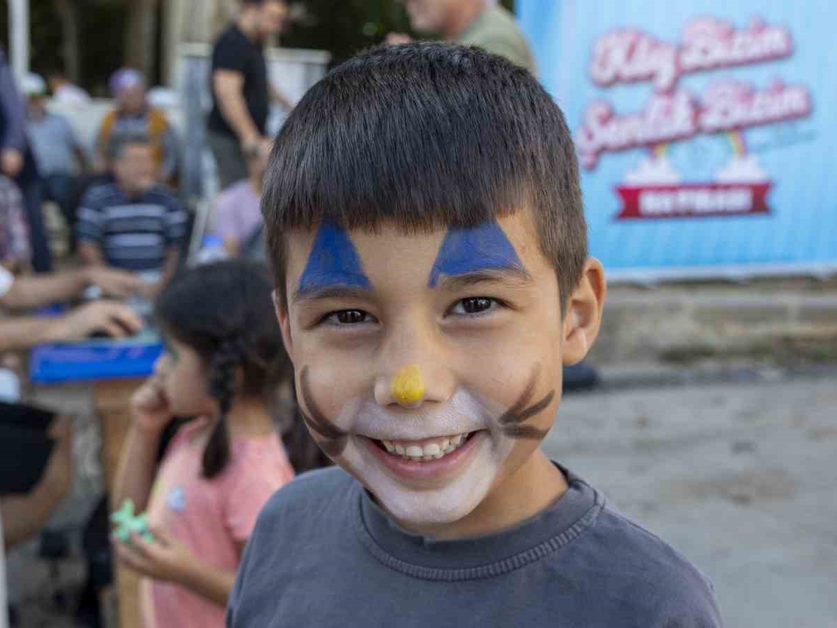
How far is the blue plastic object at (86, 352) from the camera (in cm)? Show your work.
Endpoints: (28, 374), (162, 349)
Actual span ~ 39.9 cm
Span in the image = sqrt((162 - 28)**2 + (374 - 349)**2) = 136 px
Focal length ~ 1020 px
Depth = focal length * actual span / span in the image = 1020 * 39.9 / 136 = 299.2 cm
